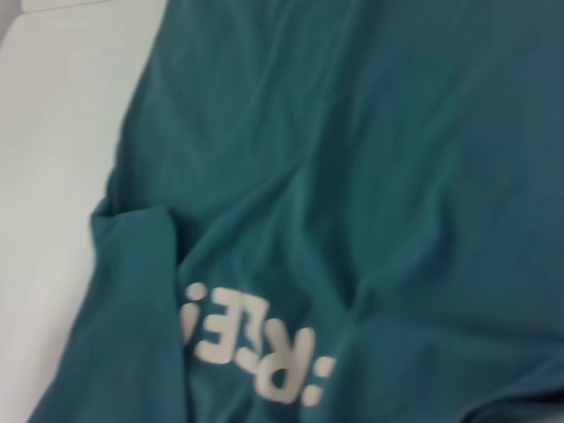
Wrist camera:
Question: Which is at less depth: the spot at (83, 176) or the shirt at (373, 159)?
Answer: The shirt at (373, 159).

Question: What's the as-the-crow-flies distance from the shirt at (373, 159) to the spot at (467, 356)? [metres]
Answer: Roughly 0.147m.

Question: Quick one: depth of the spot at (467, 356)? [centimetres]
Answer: Roughly 27.4cm.

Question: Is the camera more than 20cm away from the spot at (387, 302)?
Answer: Yep.

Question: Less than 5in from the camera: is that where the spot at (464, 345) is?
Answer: Nope.

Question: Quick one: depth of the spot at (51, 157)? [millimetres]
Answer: Roughly 623mm.

